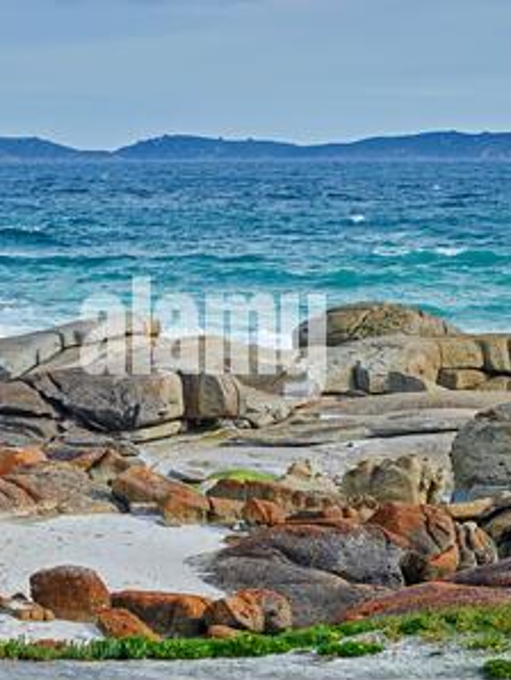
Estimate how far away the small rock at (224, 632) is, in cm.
1603.1
